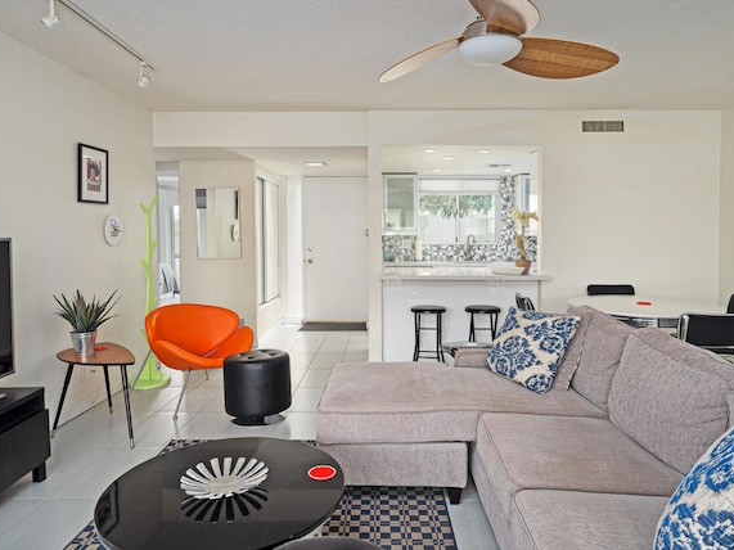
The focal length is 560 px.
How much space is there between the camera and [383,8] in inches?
115

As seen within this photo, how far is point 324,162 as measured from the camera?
6.65 metres

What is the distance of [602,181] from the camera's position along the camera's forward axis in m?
5.32

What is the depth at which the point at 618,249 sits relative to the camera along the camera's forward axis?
17.5 ft

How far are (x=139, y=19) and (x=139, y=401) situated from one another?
289 centimetres

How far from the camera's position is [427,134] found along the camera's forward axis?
17.4 feet

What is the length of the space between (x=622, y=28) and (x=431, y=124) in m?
2.28

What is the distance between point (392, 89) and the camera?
4.52m

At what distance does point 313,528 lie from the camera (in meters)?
1.74

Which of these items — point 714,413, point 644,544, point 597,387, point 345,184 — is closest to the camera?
point 644,544

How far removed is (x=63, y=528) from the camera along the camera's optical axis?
101 inches

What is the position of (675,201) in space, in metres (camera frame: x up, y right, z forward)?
(0.70, 2.93, 5.31)

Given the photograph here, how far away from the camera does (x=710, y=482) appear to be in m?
1.24

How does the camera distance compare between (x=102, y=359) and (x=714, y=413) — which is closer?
(x=714, y=413)

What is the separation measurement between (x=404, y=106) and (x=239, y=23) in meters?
2.25

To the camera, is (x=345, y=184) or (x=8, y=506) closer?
(x=8, y=506)

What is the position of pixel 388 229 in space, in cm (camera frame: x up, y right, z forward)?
(65, 31, 801)

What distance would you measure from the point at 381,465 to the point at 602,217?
370 centimetres

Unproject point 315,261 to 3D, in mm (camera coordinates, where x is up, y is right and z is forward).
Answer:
(201, -769, 8405)

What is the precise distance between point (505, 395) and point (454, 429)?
36cm

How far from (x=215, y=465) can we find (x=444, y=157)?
193 inches

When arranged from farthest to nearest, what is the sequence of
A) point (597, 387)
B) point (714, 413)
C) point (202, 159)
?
point (202, 159)
point (597, 387)
point (714, 413)

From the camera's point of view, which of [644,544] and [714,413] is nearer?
[644,544]
